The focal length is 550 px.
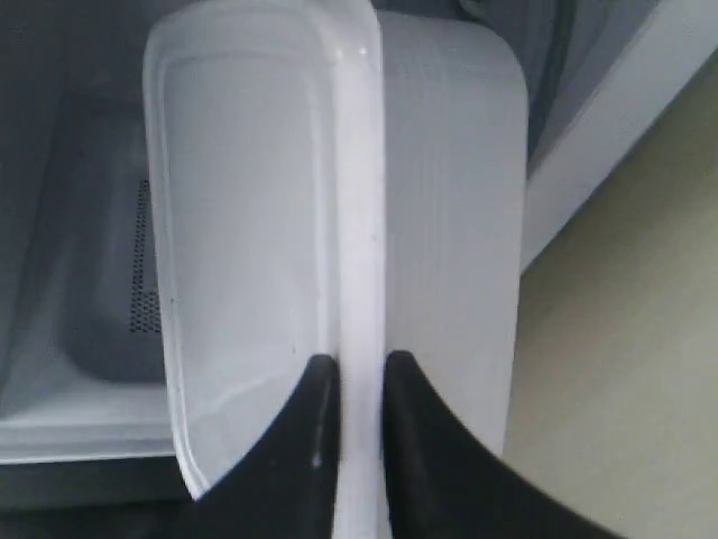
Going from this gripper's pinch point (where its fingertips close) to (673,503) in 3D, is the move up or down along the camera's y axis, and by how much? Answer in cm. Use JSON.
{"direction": "down", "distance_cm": 5.6}

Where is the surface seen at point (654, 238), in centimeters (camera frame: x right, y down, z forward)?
(11.2, -0.3, 21.0)

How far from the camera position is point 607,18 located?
18.0 cm

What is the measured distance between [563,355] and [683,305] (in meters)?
0.059

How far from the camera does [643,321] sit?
0.210m

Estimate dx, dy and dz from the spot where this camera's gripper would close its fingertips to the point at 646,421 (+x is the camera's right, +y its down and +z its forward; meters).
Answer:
(0.106, 0.032, 0.083)

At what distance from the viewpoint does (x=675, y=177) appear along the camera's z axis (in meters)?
0.205

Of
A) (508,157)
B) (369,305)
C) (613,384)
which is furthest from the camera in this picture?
(613,384)

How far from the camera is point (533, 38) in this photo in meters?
0.204

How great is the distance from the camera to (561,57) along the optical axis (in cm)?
19.5

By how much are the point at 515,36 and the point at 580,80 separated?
0.036m

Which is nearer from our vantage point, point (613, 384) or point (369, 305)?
point (369, 305)

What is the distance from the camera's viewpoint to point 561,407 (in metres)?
0.240

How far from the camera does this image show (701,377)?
187 mm

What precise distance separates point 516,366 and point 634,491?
0.246ft

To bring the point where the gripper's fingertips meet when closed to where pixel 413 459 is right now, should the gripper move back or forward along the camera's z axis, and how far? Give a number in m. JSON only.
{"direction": "back", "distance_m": 0.041}

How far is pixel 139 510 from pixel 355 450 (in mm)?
192

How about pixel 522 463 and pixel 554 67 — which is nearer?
pixel 554 67

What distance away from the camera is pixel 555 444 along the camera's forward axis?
0.241 m

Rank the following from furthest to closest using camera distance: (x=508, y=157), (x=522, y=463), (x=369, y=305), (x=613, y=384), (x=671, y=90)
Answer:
(x=522, y=463), (x=613, y=384), (x=671, y=90), (x=508, y=157), (x=369, y=305)

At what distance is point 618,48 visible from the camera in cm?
17.6

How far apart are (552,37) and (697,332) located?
0.114 meters

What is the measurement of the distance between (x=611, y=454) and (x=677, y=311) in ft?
0.201

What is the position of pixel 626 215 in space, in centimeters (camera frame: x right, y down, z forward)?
(10.8, -1.2, 22.3)

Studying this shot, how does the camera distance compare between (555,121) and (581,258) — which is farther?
(581,258)

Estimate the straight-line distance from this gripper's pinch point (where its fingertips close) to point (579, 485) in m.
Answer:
0.155

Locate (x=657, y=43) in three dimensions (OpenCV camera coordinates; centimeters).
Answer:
(9.2, -6.2, 17.2)
